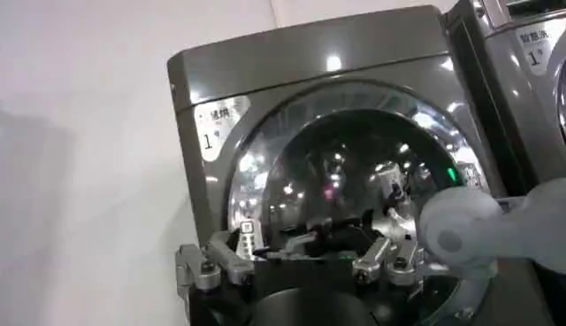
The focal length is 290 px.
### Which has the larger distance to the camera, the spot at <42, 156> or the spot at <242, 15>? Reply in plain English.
I think the spot at <242, 15>.

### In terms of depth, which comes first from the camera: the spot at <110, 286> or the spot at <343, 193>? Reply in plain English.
The closer one is the spot at <343, 193>.

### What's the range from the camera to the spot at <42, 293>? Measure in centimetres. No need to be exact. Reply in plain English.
Somewhere near 117 cm.

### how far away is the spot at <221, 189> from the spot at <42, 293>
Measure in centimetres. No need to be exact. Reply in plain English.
Looks like 113 cm.

